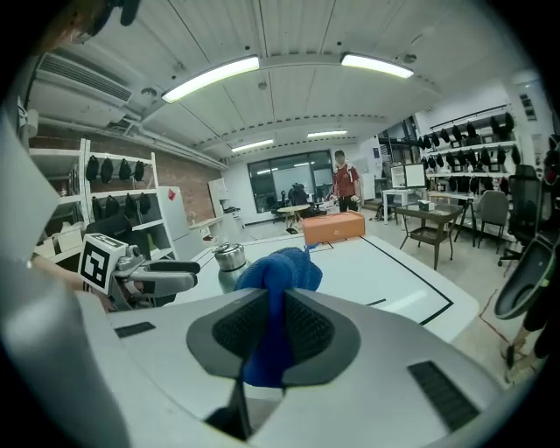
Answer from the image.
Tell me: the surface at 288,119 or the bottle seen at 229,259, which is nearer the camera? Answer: bottle seen at 229,259
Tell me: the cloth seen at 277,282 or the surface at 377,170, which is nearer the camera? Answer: cloth seen at 277,282
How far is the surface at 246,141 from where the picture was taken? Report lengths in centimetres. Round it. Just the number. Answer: 376
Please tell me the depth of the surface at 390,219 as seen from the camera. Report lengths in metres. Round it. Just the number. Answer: 2.79
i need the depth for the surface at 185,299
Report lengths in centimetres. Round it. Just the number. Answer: 29
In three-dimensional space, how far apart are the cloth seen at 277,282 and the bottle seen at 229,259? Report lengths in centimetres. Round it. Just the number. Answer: 14
